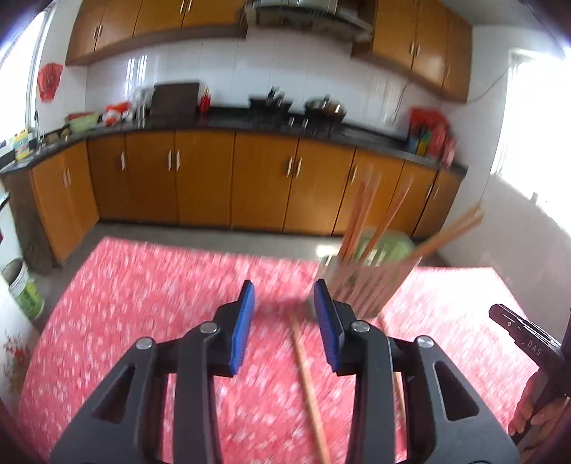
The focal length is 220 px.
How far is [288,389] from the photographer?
227mm

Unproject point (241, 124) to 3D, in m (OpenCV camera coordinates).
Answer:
(-0.261, -0.657, 1.194)

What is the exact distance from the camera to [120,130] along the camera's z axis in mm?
1005

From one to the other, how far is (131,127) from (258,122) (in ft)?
2.819

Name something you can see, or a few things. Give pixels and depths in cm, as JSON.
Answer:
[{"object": "perforated metal utensil holder", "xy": [364, 282], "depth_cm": 27.0}, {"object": "red floral tablecloth", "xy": [143, 303], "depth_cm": 28.6}]

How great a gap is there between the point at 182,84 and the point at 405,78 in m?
1.951

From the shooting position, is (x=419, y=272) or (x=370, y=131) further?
(x=370, y=131)

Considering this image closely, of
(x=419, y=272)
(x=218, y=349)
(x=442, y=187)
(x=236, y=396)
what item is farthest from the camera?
(x=442, y=187)

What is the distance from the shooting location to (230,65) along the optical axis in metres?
1.325

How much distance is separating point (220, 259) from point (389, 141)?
197.2 centimetres

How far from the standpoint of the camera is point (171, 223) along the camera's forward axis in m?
1.500

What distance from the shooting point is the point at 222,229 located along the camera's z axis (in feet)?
5.135

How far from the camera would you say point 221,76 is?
137.0 cm

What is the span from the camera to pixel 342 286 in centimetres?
27.0

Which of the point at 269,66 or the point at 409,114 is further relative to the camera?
the point at 409,114

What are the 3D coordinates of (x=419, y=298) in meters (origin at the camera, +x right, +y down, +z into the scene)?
(0.291, 0.142, 0.394)

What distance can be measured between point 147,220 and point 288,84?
1.527 metres

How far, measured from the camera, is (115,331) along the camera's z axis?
230 mm
